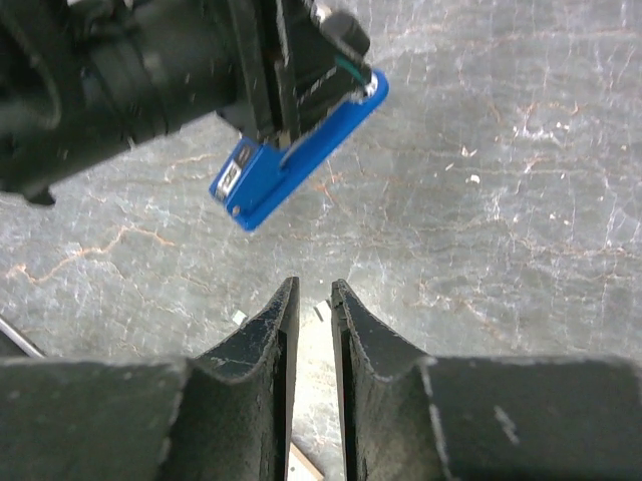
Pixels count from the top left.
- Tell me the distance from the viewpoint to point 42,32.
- 12.0 centimeters
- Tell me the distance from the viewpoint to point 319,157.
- 27.2 centimeters
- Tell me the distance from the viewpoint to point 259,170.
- 25.0 centimeters
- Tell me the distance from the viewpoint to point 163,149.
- 44.6 centimeters
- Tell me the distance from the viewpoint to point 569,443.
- 3.0 centimeters
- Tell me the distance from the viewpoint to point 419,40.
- 36.4 centimeters
